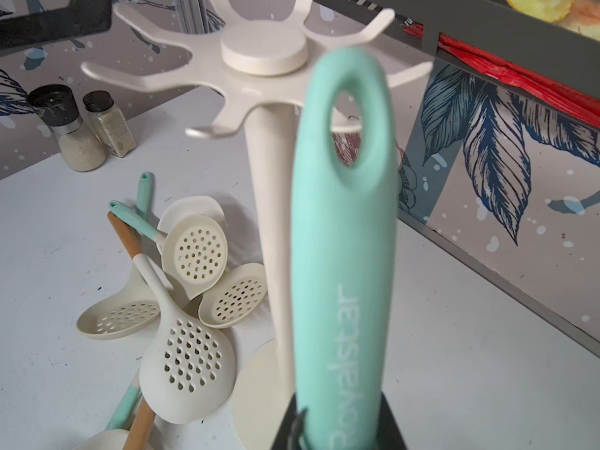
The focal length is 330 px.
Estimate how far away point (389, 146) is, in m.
0.061
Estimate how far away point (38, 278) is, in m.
0.478
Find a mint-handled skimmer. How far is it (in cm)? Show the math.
Pixel: (342, 199)
Opposite edges: (291, 280), (392, 284)
Apparent size = √((392 - 291)² + (284 - 280)²) = 101 px
Physical size ≈ 2.0 cm
Distance = focal length · physical size / apparent size = 330 · 2.0 / 101 = 6.5 cm
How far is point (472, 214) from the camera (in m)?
0.557
